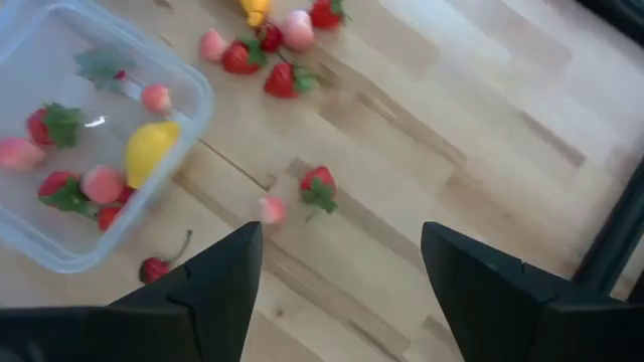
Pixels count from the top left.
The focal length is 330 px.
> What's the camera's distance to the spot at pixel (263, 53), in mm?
About 304 millimeters.
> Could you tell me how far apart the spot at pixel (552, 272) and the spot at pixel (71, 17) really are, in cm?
It comes to 50.0 centimeters.
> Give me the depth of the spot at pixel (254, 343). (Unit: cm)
Maybe 28.4 centimeters.
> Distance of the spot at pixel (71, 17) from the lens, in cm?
The spot at pixel (71, 17) sits about 28.8 centimeters away.
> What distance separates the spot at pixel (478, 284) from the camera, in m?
Roughly 0.077 meters.
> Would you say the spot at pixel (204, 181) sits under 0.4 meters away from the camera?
Yep
